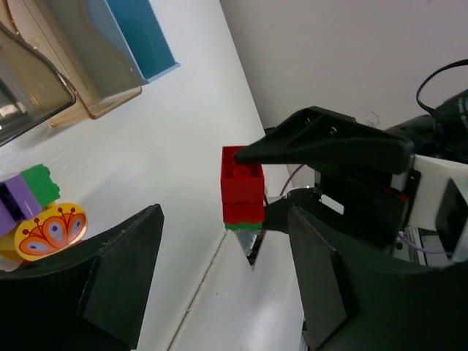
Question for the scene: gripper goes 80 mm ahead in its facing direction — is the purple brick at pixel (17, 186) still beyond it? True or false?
false
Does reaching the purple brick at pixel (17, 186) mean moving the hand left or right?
Hmm, left.
